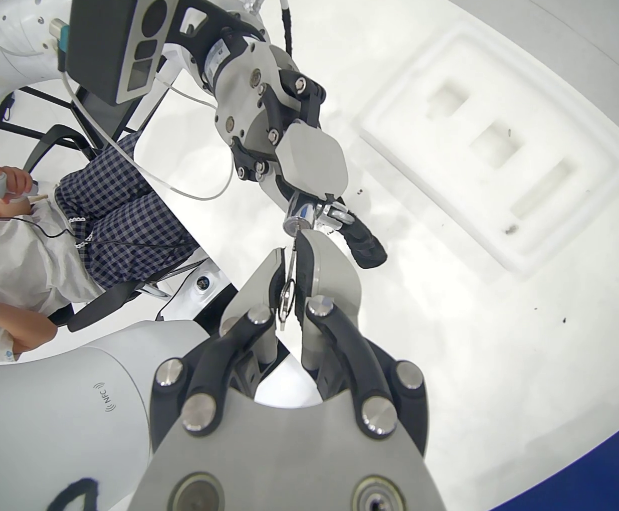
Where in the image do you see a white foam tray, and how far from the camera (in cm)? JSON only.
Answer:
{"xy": [415, 142], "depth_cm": 33.6}

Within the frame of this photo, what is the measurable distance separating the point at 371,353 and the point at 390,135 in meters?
0.349

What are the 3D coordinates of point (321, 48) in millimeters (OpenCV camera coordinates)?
(20, -361, 391)

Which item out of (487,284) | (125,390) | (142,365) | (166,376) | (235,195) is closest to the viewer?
(166,376)

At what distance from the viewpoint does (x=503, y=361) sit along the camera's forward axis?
0.356m

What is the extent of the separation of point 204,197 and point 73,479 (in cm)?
44.2

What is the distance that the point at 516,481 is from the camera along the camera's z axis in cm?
35.6

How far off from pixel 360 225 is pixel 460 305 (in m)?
0.297

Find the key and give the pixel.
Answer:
[288,288]

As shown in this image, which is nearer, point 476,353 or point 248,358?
point 248,358

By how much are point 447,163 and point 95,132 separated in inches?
45.69

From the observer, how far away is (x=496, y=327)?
14.02 inches

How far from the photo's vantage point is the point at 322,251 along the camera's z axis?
0.106 meters

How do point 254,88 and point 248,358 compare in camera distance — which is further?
point 254,88

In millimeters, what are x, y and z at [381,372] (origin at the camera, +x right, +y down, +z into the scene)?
(21, 34, 71)

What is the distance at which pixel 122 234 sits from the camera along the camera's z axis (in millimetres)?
585

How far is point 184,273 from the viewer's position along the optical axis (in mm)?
866

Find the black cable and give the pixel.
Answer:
[287, 28]

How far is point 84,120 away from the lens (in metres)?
0.800

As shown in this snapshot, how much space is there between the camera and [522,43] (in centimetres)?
30.4
